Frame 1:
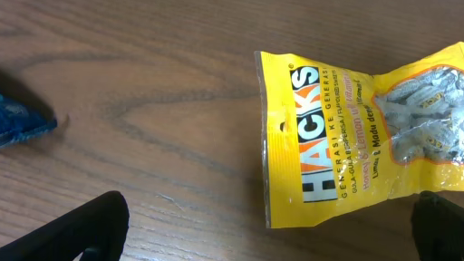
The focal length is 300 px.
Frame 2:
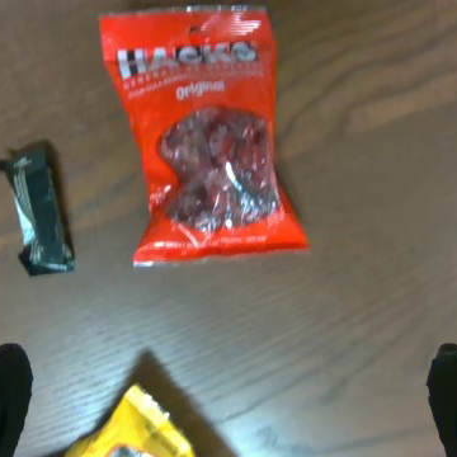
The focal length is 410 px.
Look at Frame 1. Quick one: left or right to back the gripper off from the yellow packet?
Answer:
left
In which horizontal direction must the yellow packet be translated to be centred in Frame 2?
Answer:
right
